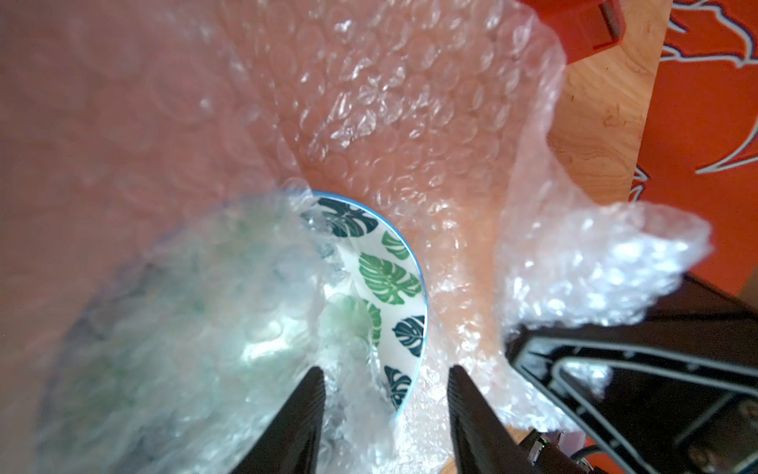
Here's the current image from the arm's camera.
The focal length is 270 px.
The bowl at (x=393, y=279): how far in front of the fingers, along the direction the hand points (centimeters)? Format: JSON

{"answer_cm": 7}

